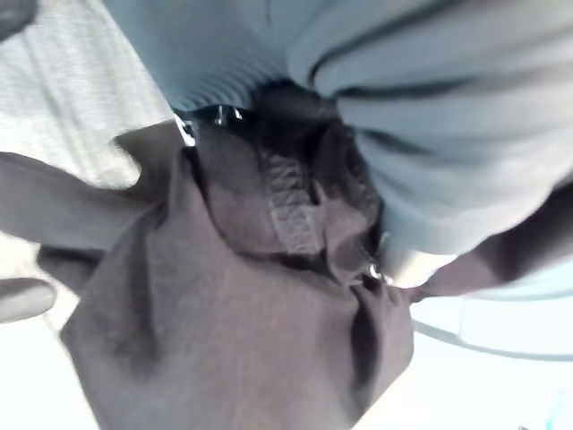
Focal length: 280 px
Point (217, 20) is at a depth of 6.6 cm.
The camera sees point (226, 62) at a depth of 7.9 cm.
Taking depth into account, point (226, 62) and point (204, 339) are 8.5 cm apart.
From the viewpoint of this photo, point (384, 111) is 6.8 cm away.
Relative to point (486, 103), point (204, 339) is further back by 4.2 cm.
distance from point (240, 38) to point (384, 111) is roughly 4.2 cm
